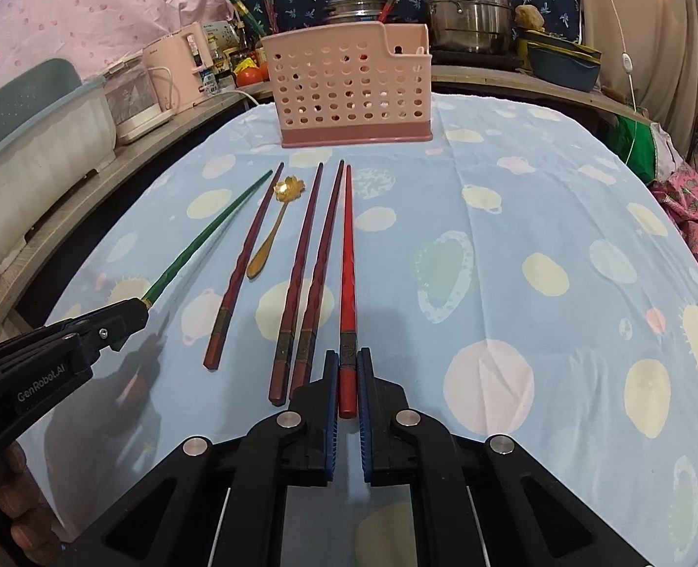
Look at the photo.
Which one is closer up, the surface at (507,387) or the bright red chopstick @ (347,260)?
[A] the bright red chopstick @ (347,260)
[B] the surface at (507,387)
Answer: B
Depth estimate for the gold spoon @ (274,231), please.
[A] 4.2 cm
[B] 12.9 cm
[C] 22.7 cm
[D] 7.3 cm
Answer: C
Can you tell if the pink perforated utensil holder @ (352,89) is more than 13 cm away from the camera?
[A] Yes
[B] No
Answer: A
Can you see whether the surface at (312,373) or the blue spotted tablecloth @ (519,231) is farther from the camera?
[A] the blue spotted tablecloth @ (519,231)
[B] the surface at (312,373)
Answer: A
